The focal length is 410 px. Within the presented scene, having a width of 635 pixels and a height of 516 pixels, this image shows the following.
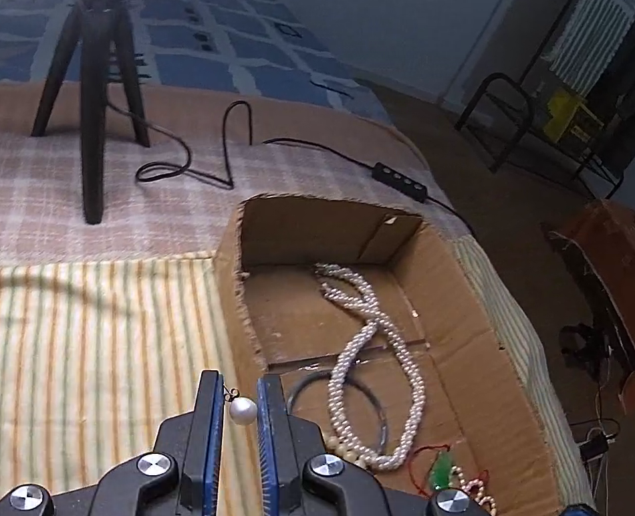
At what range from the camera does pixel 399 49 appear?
1716 mm

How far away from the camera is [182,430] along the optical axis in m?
0.087

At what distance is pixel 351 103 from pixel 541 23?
192.4 cm

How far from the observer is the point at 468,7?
160.1 centimetres

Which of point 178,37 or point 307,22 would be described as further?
point 307,22

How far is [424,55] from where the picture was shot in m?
1.775

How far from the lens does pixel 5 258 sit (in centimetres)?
20.9

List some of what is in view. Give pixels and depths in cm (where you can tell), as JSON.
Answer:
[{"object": "pearl earring", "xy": [242, 410]}, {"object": "pearl necklace", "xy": [376, 367]}, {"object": "cardboard box", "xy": [484, 329], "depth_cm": 27.4}, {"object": "dark bangle", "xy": [383, 434]}, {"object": "black tripod", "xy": [95, 113], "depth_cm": 23.8}]

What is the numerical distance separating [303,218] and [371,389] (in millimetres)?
122

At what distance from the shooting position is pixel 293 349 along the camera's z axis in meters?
0.254

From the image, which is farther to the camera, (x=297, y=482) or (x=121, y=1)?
(x=121, y=1)

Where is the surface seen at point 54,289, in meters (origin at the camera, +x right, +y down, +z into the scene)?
(-0.155, 0.017, 0.209)

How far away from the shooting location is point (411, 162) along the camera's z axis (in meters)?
0.549

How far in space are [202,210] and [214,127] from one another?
0.129m

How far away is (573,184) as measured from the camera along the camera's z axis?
2.440 meters

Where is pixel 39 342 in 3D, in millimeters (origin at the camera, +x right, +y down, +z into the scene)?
(-153, 46, 188)

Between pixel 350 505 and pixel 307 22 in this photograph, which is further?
pixel 307 22

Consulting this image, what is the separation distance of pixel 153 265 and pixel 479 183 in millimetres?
1507
